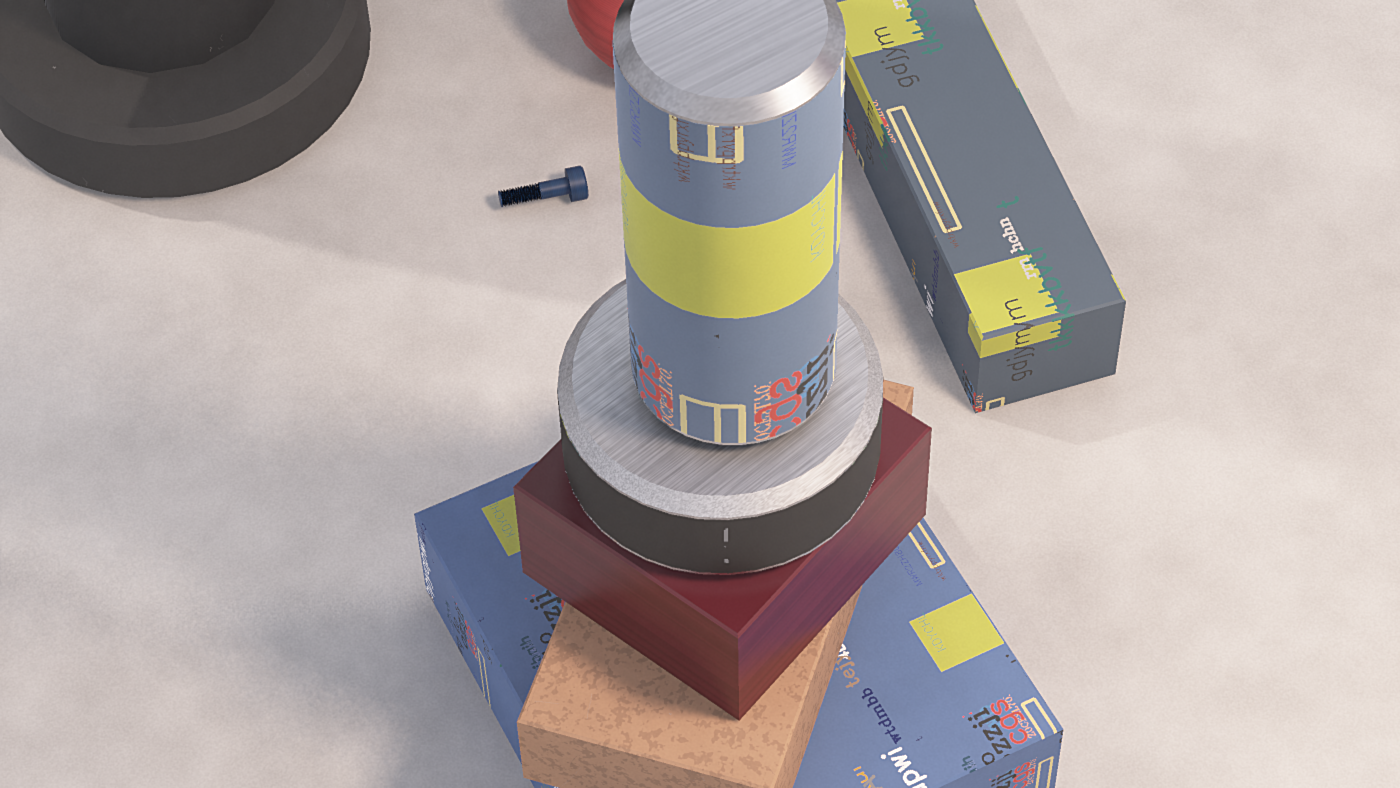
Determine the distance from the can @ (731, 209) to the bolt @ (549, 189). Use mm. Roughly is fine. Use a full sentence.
Measured point to point, the can @ (731, 209) and the bolt @ (549, 189) are 328 mm apart.
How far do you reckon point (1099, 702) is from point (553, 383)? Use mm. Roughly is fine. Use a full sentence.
A string stretched from point (1099, 702) to point (553, 383) would measure 203 mm.
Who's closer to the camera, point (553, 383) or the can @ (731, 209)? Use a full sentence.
Comparing point (553, 383) and the can @ (731, 209), the smaller distance from the camera belongs to the can @ (731, 209).
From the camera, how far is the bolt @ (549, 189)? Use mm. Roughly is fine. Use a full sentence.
Relative to the camera, the bolt @ (549, 189) sits at a depth of 1079 mm.
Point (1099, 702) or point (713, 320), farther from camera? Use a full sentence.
Comparing point (1099, 702) with point (713, 320), the object at greater depth is point (1099, 702).
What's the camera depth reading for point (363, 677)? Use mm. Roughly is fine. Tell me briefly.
Point (363, 677) sits 981 mm from the camera.
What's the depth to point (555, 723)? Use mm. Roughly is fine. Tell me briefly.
Point (555, 723) appears at a camera distance of 884 mm.
